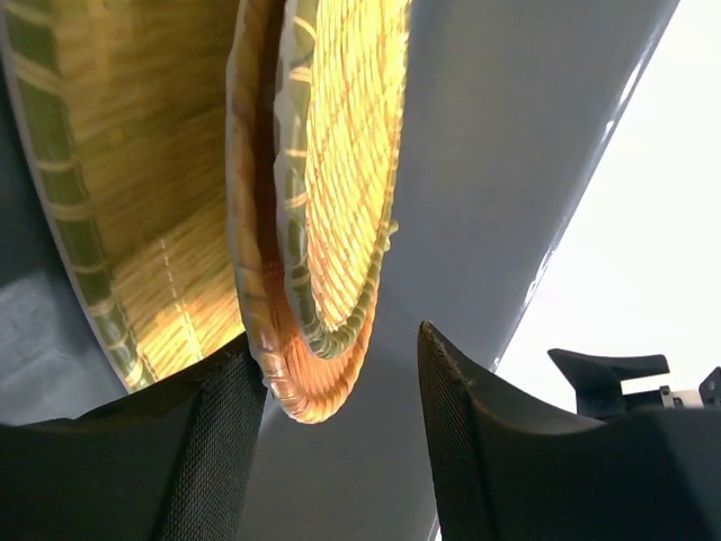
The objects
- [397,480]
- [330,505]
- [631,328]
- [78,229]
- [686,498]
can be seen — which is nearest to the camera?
[686,498]

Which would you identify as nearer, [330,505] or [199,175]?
[199,175]

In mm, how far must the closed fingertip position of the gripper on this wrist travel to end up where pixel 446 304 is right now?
214

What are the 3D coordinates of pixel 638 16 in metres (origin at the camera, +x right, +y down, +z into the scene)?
(0.139, -0.129, 0.219)

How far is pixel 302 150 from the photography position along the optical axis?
0.304 ft

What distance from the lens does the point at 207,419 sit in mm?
85

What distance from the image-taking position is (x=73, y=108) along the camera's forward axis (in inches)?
3.91

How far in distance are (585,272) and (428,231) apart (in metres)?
0.402

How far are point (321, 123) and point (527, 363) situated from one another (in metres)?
0.686

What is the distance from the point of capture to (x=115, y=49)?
4.04 inches

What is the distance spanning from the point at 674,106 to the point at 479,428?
57.6 cm

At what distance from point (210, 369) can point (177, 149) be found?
7.1 cm

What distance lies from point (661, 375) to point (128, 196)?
54.8cm

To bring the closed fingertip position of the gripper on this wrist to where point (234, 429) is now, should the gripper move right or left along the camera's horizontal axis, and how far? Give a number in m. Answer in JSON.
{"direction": "left", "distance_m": 0.023}

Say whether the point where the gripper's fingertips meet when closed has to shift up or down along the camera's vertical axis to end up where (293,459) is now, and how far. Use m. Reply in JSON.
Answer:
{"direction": "down", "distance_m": 0.106}

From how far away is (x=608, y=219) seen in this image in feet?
1.885

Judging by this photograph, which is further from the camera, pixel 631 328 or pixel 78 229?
pixel 631 328

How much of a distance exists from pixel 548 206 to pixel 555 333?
0.460m

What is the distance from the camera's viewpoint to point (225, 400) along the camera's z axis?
0.096 metres

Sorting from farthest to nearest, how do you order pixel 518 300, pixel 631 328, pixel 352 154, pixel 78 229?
1. pixel 631 328
2. pixel 518 300
3. pixel 352 154
4. pixel 78 229

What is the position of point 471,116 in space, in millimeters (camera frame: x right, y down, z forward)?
(68, -97, 272)

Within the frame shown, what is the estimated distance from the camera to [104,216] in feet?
0.386

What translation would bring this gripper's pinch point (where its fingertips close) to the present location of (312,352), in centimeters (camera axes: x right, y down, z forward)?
(-0.8, 0.6, -1.8)

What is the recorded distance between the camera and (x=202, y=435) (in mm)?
82

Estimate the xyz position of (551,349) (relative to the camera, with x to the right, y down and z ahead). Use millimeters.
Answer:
(216, 85, 499)

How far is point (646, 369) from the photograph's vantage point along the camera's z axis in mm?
477
